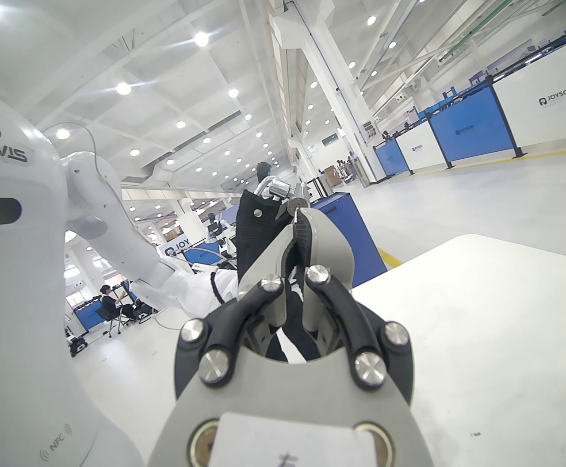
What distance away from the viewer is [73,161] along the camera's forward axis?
0.385 meters

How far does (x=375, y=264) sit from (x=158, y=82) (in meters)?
4.374

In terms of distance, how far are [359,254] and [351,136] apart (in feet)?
11.240

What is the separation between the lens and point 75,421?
0.199m

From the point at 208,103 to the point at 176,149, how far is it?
1.674 metres

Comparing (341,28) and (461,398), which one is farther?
(341,28)

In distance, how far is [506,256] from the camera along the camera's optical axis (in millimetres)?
480

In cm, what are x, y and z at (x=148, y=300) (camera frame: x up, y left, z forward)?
(-21.2, 34.4, 54.3)

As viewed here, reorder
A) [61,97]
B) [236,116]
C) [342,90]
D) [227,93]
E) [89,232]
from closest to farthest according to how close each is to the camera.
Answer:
[89,232], [61,97], [342,90], [227,93], [236,116]

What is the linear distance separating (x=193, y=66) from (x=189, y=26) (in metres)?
0.709

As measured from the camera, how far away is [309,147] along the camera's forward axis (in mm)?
6046

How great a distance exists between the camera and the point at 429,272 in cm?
59.9

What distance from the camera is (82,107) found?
10.281ft

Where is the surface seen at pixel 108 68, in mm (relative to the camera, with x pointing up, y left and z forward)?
(2075, 2356, 2767)

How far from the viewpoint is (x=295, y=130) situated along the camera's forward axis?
621.8 cm

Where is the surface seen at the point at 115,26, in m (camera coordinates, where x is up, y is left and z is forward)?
(2.193, 1.875, 2.227)

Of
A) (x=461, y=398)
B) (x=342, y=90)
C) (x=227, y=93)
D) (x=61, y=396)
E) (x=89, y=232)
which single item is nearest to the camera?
(x=61, y=396)

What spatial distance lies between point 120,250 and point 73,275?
283.09 inches

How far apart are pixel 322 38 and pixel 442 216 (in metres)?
3.783

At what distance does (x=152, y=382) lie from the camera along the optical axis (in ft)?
7.338

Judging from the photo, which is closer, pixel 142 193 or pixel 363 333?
pixel 363 333

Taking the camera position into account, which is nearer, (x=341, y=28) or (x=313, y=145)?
(x=341, y=28)

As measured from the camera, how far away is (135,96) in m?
3.550
